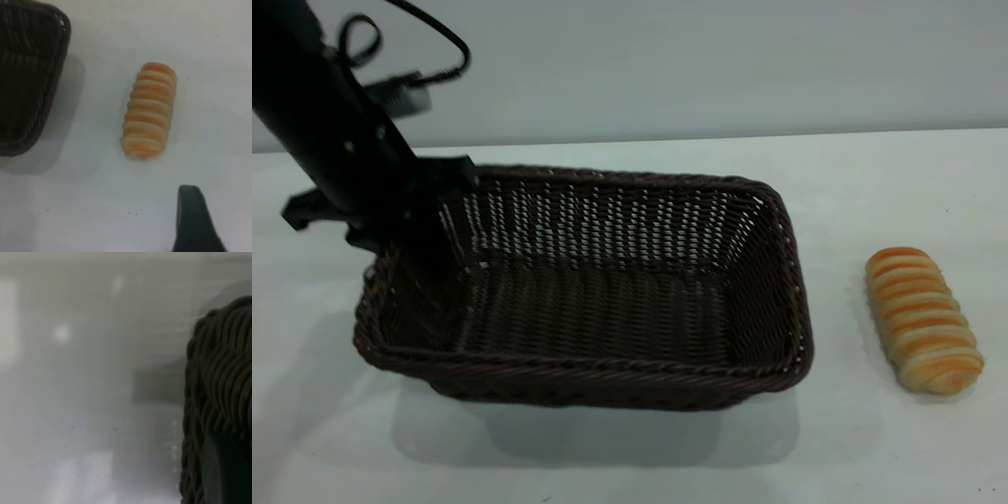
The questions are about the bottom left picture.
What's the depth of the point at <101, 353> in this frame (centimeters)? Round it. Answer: about 18cm
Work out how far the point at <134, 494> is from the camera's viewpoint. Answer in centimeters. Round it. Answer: about 21cm
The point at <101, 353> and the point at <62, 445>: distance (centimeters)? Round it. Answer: about 6cm
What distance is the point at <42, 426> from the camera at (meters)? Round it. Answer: about 0.18m
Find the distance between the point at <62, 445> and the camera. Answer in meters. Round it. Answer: about 0.19m
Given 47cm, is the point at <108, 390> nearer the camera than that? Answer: yes
